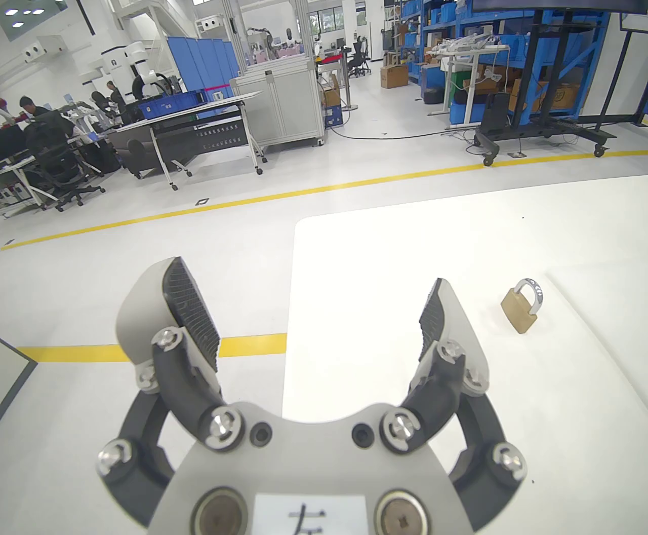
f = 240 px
Are the camera and the brass padlock at column 519, row 309 separated by more than 60 centimetres?
No
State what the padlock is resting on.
The padlock is resting on a white tabletop.
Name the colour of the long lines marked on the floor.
Yellow
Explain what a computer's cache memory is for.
Cache memory keeps frequently used data close to the processor so it can be accessed faster.
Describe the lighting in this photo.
Bright, even indoor lighting
